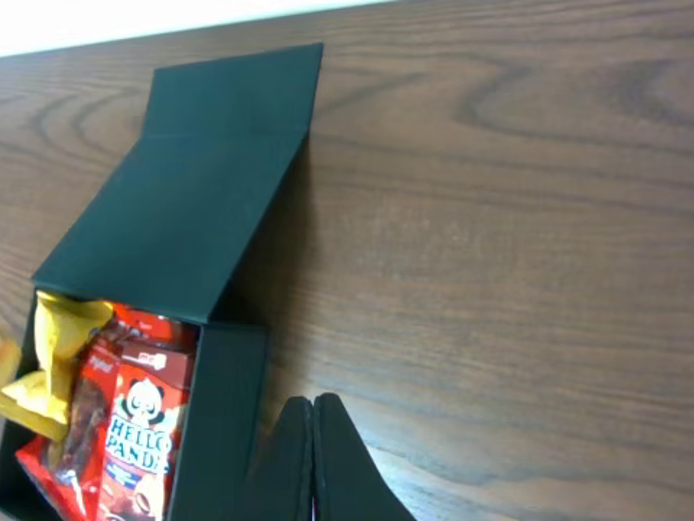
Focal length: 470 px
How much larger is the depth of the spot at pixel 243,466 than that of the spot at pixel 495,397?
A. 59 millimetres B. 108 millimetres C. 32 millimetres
A.
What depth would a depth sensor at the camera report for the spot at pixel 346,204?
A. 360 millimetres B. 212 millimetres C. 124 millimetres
A.
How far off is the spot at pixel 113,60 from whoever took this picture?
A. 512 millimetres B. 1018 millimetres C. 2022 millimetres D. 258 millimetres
A.
